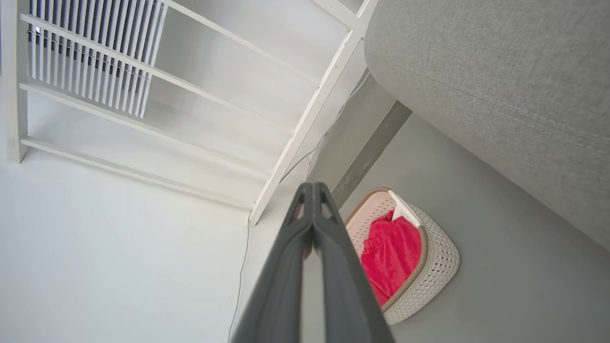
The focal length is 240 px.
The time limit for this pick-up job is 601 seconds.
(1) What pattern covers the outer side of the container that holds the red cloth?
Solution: rows of small holes
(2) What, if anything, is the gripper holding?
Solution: nothing
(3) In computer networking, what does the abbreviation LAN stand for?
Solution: local area network
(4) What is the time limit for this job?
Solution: 601 seconds
(5) From where the camera stands, is pixel column 205, row 68 or the laundry basket seen at column 435, row 266 closer?
Solution: The laundry basket seen at column 435, row 266
(6) Please compare pixel column 300, row 109 and pixel column 465, row 51 and say which is nearer to the camera.
Solution: Pixel column 465, row 51
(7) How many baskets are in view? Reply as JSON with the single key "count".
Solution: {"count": 1}
(8) What's the depth of pixel column 121, row 210 in this frame in cm?
Solution: 83.6 cm
